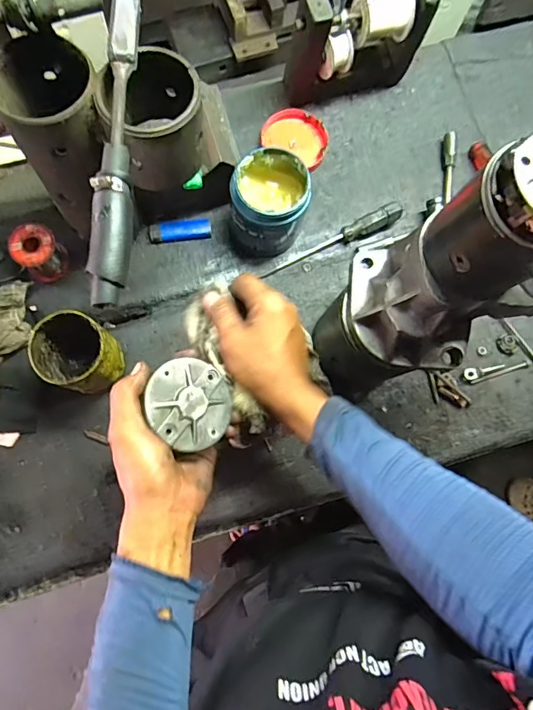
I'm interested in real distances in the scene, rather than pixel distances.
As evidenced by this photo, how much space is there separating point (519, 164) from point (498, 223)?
33mm

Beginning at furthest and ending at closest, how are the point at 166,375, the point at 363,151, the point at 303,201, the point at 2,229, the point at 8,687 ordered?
the point at 8,687
the point at 363,151
the point at 2,229
the point at 303,201
the point at 166,375

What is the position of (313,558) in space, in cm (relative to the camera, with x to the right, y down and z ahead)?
(5.2, 23.6, 51.8)

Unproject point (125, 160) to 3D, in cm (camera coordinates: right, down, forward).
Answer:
(-11.0, -15.1, 34.1)

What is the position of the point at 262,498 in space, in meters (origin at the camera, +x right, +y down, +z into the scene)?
(-0.006, 0.171, 0.532)

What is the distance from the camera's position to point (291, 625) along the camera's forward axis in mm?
352

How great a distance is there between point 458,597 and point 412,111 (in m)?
0.643

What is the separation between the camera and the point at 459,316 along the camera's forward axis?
42.1cm

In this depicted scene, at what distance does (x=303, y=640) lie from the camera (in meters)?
0.326

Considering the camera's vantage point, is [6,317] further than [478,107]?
No

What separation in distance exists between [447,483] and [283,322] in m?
0.180

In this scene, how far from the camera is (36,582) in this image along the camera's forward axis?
0.509 meters

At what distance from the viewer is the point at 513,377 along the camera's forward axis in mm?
587

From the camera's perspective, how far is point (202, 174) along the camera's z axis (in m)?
0.530

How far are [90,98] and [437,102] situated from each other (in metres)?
0.536

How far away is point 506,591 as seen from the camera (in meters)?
0.284

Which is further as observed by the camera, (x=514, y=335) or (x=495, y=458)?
(x=495, y=458)

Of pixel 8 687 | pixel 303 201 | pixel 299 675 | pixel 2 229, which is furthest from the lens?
pixel 8 687

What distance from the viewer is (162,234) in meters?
0.574

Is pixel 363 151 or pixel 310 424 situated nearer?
pixel 310 424

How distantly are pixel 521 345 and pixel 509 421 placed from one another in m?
0.099

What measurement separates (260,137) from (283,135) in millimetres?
34

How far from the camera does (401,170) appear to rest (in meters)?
0.646
